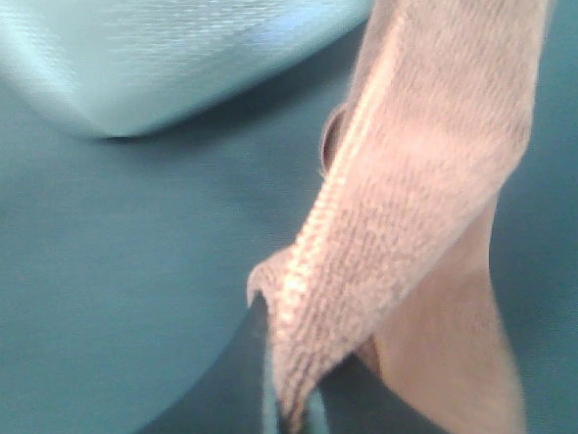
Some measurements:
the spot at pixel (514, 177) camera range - 371 mm
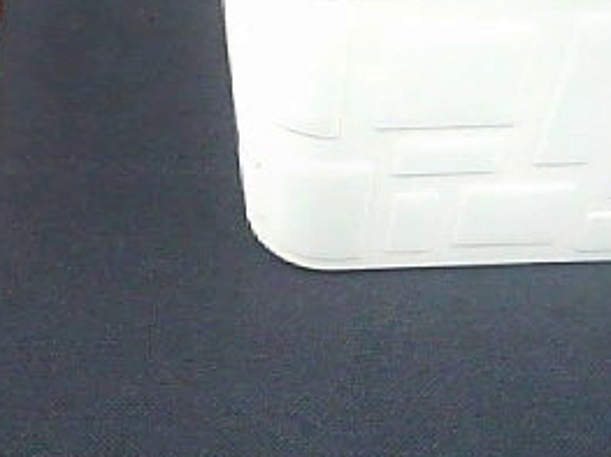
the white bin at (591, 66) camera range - 370 mm
